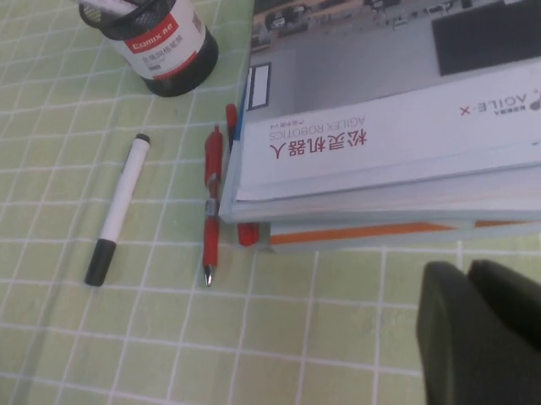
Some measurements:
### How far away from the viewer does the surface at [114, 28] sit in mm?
Maybe 428 millimetres.

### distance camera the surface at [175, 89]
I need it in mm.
490 millimetres from the camera.

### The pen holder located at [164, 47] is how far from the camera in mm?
Its depth is about 451 millimetres.

